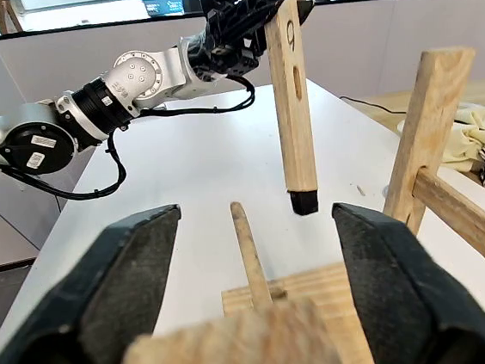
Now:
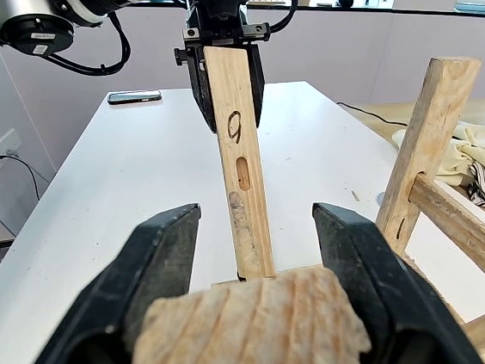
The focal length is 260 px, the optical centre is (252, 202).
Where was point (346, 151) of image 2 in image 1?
[350, 145]
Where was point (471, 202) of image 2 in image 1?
[483, 188]
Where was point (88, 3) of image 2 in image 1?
moved
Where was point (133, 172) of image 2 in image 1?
[143, 185]
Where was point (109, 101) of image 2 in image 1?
hidden
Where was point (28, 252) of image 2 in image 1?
[50, 268]
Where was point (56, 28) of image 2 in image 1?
moved
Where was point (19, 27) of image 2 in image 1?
moved
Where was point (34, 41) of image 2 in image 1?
moved
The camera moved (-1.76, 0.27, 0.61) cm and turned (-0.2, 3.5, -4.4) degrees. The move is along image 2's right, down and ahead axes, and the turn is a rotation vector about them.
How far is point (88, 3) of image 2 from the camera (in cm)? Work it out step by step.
Same point in image 1: it moved, so can't triangulate
Depth by eye ≈ 26.4 cm
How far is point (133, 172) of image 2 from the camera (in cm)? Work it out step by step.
Same point in image 1: (143, 185)
Lens distortion: small
Corrected for the turn = (143, 185) rotated by (0.2, -3.5, 4.4) degrees = (126, 174)
Shift in x = 126 − 133 = -7 px, too small to triangulate
Depth by eye ≈ 49.1 cm
